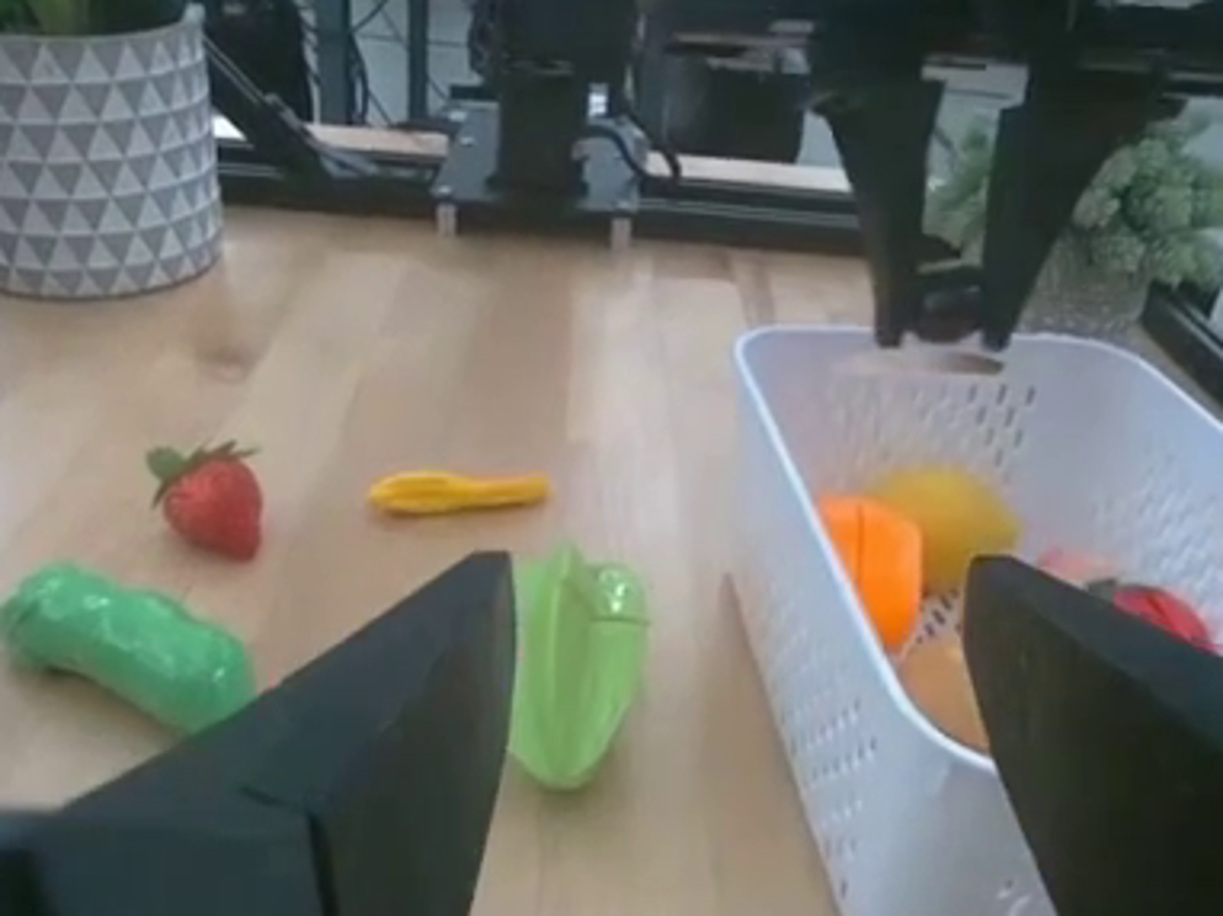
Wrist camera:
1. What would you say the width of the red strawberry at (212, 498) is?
Maybe 3.2 centimeters.
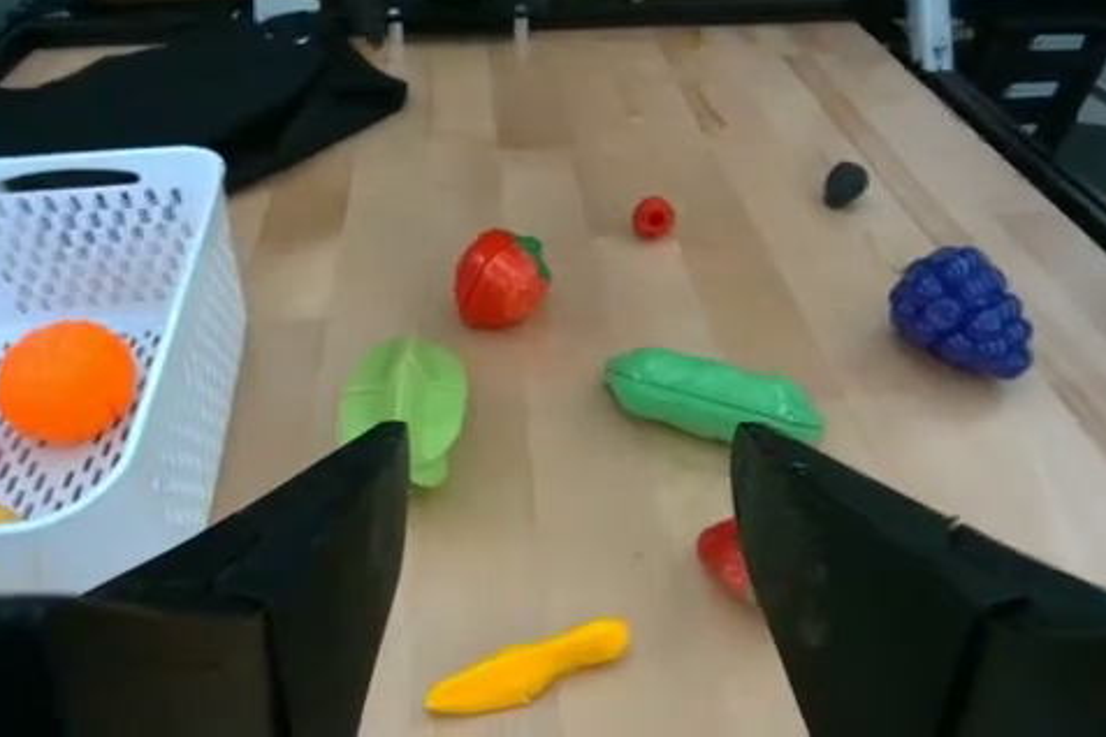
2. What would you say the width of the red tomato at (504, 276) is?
Maybe 4.3 centimeters.
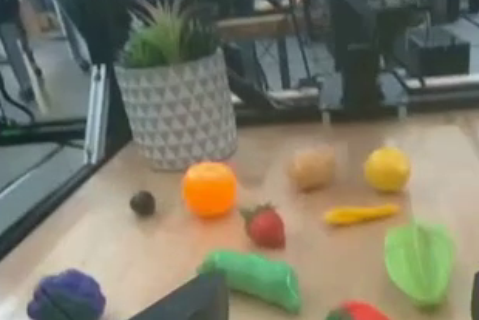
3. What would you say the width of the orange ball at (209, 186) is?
Maybe 5.0 centimeters.
